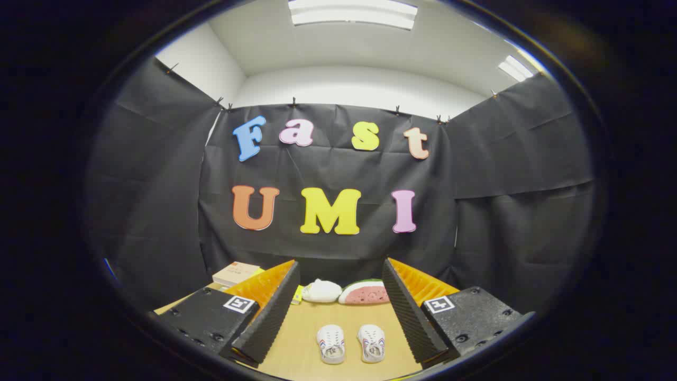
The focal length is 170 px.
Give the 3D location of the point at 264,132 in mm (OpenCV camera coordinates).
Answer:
(-532, -479, 984)

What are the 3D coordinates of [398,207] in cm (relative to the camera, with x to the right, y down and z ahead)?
(31.4, 8.9, 94.7)

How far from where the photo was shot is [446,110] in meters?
1.12

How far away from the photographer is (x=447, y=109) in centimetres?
112.1

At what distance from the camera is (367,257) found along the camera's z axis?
89.0 cm

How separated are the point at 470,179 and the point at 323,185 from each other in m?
0.89

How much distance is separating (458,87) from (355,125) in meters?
1.54

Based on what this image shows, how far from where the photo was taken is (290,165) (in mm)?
959

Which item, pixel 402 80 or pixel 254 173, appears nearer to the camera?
pixel 254 173

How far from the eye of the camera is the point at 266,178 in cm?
93.4

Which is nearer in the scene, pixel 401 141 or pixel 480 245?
pixel 480 245

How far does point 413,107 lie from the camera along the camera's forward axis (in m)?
1.10

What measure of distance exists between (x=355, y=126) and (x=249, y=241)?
1.05 metres

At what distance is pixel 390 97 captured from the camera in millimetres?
1124

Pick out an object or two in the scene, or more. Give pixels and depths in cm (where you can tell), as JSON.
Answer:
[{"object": "light wooden table", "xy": [301, 323]}, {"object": "flat tan box", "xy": [235, 273], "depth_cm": 57.1}]

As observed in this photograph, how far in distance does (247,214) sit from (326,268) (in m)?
0.58

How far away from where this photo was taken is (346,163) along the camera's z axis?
3.218ft

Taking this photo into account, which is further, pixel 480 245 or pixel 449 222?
pixel 449 222
